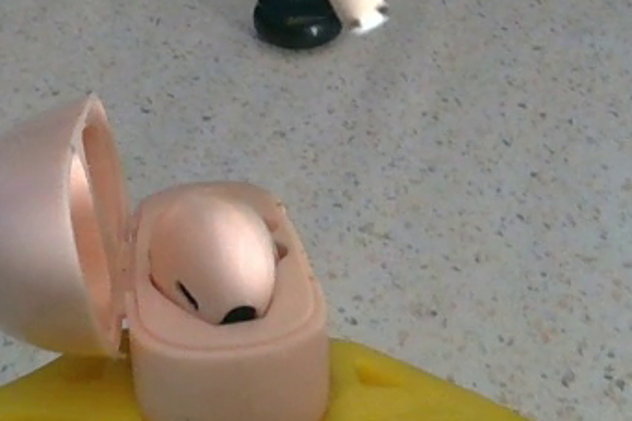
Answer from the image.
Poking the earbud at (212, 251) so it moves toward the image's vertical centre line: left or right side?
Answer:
Left
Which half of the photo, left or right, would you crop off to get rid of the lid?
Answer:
Left
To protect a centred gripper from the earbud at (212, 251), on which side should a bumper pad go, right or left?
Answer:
Left
